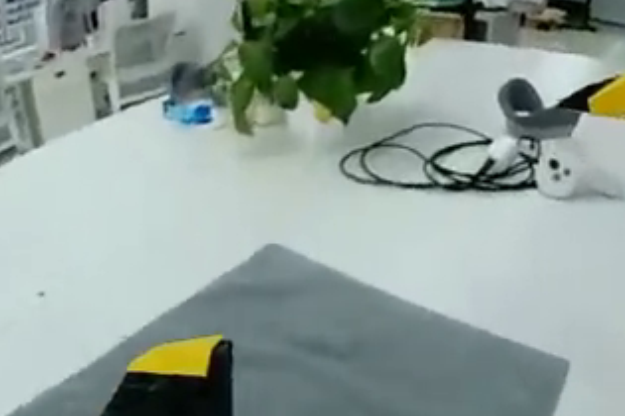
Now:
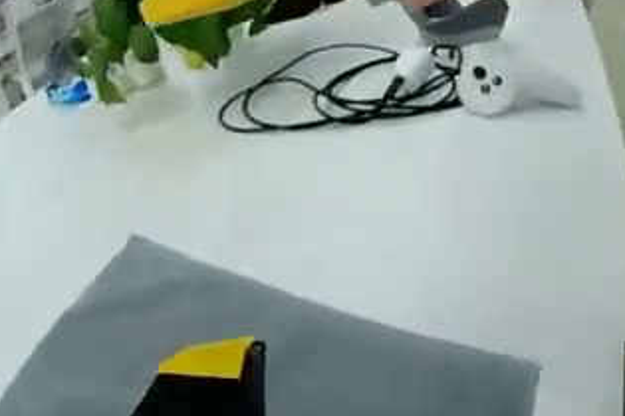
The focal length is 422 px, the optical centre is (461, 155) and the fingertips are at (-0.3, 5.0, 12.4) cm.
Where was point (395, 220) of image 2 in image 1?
[483, 263]
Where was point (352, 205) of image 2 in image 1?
[452, 248]
